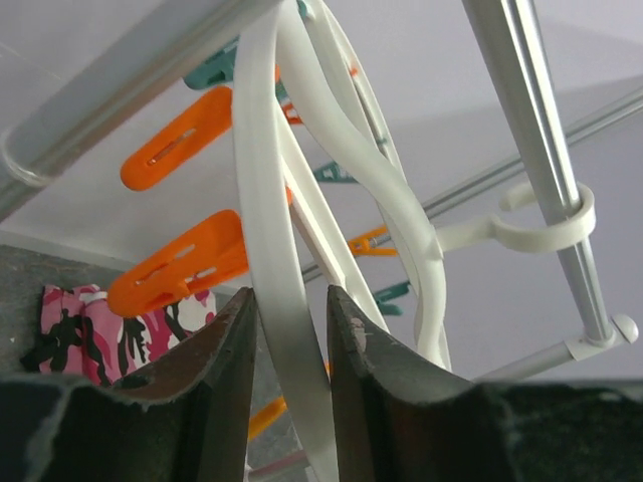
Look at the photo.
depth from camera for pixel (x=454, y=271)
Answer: About 0.850 metres.
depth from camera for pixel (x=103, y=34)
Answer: About 0.375 metres.
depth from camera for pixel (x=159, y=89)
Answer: About 0.132 metres.
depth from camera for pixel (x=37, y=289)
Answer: About 0.526 metres.
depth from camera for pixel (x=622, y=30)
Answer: About 0.610 metres.
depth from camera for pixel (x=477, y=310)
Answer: About 0.812 metres.
